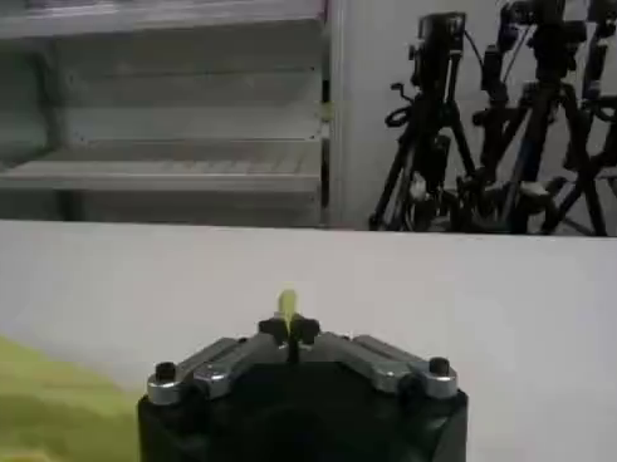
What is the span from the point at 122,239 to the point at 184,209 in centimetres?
91.0

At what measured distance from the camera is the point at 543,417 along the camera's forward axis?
257mm

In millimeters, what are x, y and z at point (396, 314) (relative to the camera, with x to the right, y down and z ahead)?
(73, 71, 356)

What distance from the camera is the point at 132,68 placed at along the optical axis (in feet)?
4.142

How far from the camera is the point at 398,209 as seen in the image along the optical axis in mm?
1041

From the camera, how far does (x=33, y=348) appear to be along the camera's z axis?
31.1 centimetres

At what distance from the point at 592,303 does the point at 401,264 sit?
16.4 cm

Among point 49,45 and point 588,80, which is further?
point 49,45

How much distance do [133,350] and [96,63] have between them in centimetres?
125.7

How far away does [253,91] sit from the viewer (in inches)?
49.35

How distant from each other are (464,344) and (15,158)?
1395 millimetres

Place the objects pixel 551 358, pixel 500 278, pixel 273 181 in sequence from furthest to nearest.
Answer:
1. pixel 273 181
2. pixel 500 278
3. pixel 551 358

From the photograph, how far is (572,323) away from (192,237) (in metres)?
0.393

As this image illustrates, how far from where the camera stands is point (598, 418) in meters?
0.258

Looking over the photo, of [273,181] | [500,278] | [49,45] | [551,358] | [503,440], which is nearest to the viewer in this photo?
[503,440]

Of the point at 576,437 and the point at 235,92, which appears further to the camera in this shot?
the point at 235,92

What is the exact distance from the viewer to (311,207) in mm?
1350

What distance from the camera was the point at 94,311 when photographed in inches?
14.22

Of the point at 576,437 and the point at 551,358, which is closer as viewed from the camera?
the point at 576,437

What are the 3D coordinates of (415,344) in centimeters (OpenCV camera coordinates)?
(8.0, 8.6, 31.9)

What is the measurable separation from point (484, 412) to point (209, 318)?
216mm

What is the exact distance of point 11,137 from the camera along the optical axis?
1244 millimetres

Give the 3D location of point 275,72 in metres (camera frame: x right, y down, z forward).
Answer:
(-0.098, -0.467, 1.229)
